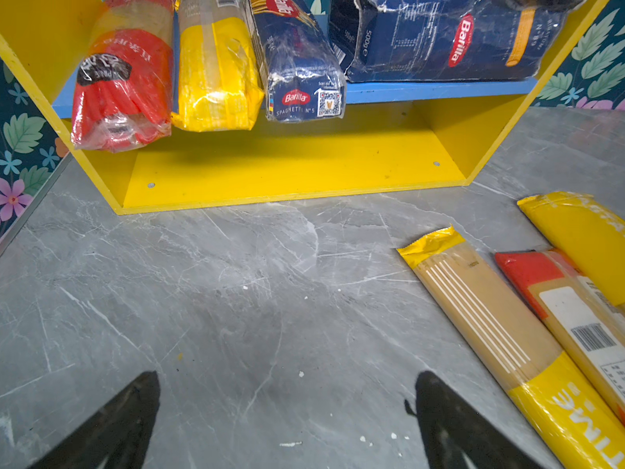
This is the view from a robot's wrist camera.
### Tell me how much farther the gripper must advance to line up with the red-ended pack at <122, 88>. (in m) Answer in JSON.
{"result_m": 0.144}

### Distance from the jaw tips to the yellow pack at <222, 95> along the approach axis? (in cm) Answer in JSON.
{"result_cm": 16.1}

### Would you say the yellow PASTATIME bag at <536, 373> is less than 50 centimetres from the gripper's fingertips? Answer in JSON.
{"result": true}

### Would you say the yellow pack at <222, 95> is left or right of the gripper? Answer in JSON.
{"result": "left"}

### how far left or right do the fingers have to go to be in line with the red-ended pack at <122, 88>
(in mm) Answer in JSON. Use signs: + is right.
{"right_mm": -111}

